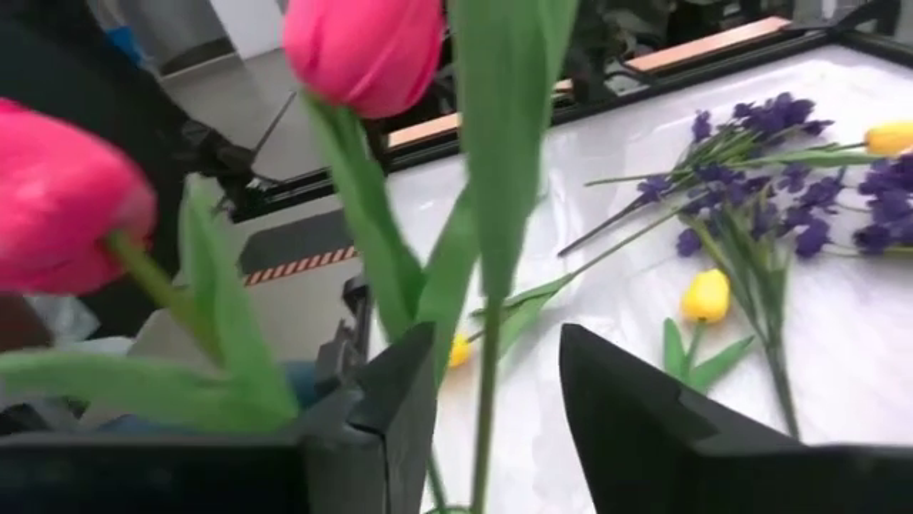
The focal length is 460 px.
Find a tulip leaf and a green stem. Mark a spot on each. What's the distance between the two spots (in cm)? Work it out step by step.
Tulip leaf: pixel (391, 264), depth ≈ 12.7 cm
Green stem: pixel (140, 266), depth ≈ 9.8 cm
Difference in the image plane ≈ 5.0 cm
Depth difference = 12.7 - 9.8 = 2.9 cm
Distance = sqrt(difference in the image plane^2 + depth difference^2) = sqrt(5.0^2 + 2.9^2) = 5.8 cm
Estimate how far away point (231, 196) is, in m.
0.771
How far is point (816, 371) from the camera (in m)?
0.327
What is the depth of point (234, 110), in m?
4.754
